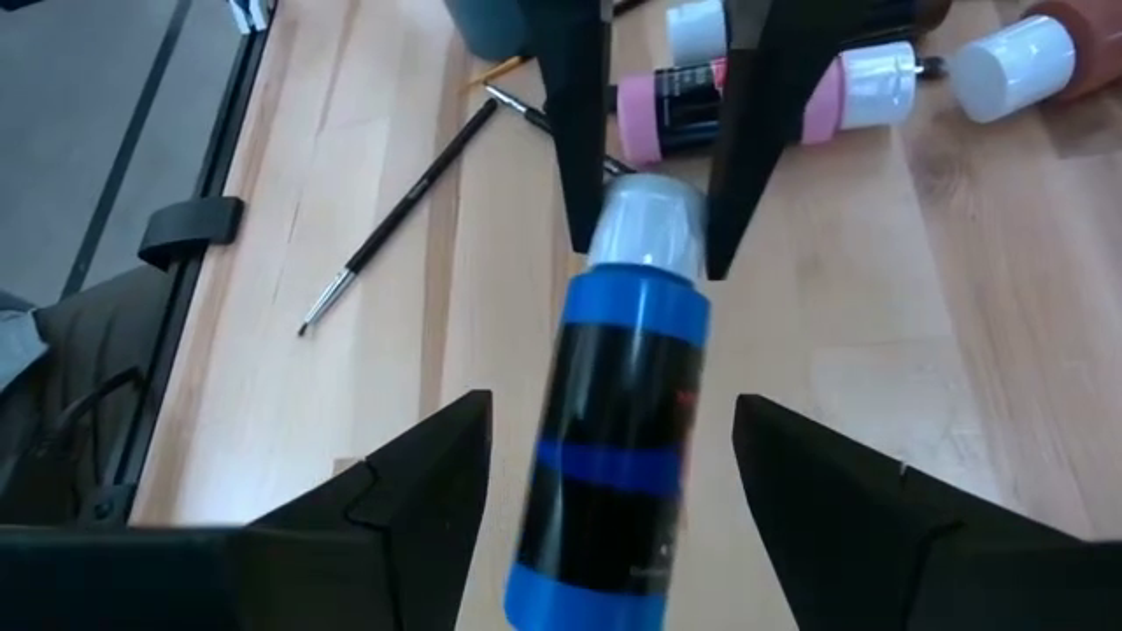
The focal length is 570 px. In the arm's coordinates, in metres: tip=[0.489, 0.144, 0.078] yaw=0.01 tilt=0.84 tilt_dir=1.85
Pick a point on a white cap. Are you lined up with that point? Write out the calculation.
White cap: at (1014, 67)
Going straight down, the gripper lands at: (618, 417)
Error right in the picture ≈ 0.121 m
Error up in the picture ≈ 0.118 m
Picture right, in the arm's axes = (cos(yaw), sin(yaw)) = (cos(0.01), sin(0.01)) = (1.000, 0.010)
Picture up, in the arm's axes = (-sin(yaw), cos(yaw)) = (-0.010, 1.000)
Move = error right × picture right + error up × picture up = 0.121 × (1.000, 0.010) + 0.118 × (-0.010, 1.000) = (0.120, 0.119) m
Target = tip + move = (0.489, 0.144) + (0.120, 0.119) = (0.609, 0.263) m
Distance to move = √(0.120² + 0.119²) = 0.169 m
Lined up (within 0.02 m)? 0.169 ≥ 0.02, so no
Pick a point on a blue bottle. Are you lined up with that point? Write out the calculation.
Blue bottle: at (593, 560)
Going straight down, the gripper lands at: (618, 417)
Error right in the picture ≈ -0.007 m
Error up in the picture ≈ -0.026 m
Picture right, in the arm's axes = (cos(yaw), sin(yaw)) = (cos(0.01), sin(0.01)) = (1.000, 0.010)
Picture up, in the arm's axes = (-sin(yaw), cos(yaw)) = (-0.010, 1.000)
Move = error right × picture right + error up × picture up = -0.007 × (1.000, 0.010) + (-0.026) × (-0.010, 1.000) = (-0.007, -0.026) m
Target = tip + move = (0.489, 0.144) + (-0.007, -0.026) = (0.482, 0.118) m
Distance to move = √((-0.007)² + (-0.026)²) = 0.027 m
Lined up (within 0.02 m)? 0.027 ≥ 0.02, so no
